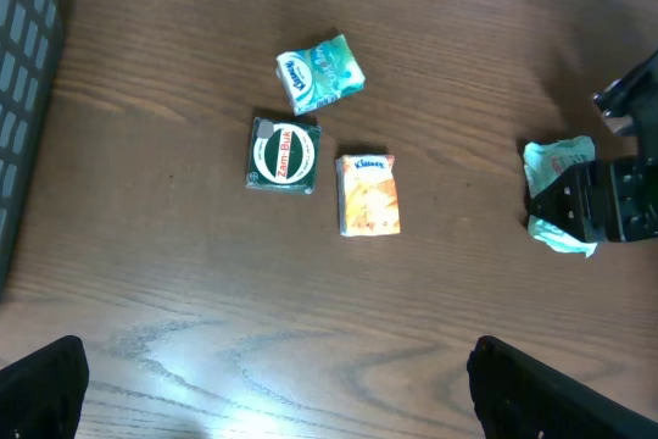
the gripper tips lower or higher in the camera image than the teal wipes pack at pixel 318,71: Lower.
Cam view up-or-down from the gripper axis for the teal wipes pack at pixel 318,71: Up.
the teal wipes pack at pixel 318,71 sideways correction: Right: 3.9 cm.
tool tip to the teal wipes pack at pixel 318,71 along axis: 30.9 cm.
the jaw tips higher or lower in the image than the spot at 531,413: Higher.
